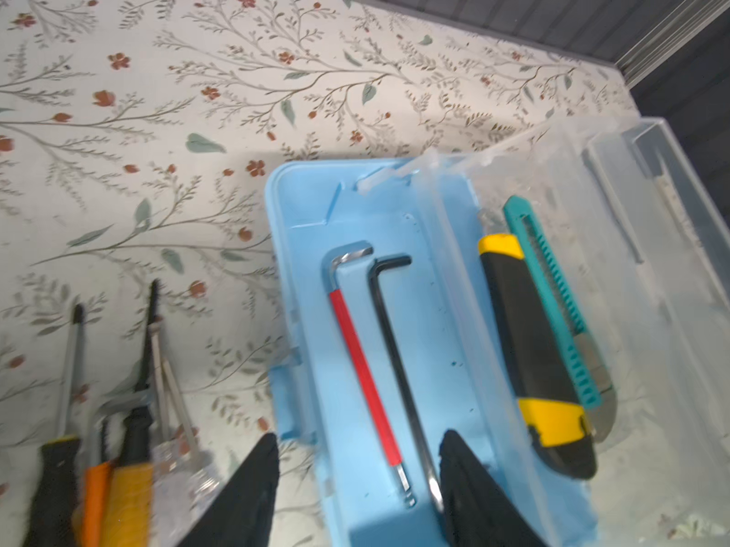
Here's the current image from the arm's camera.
Query: The black hex key @ 398,360 — depth?
[A] 11 centimetres [B] 25 centimetres [C] 17 centimetres [D] 36 centimetres
Result: B
Query: What distance separates point 158,445 from the camera?
[A] 84 centimetres [B] 40 centimetres [C] 19 centimetres
Result: C
Query: Say the depth of the red-sleeved hex key @ 363,374.
[A] 37 centimetres [B] 23 centimetres
Result: B
Query: How far is point 413,491 beyond point 570,518 as seen from the camera?
[A] 2 centimetres [B] 21 centimetres [C] 9 centimetres [D] 4 centimetres
Result: D
Query: How far does the camera sit from point 146,378?
[A] 10 centimetres [B] 5 centimetres [C] 20 centimetres
Result: C
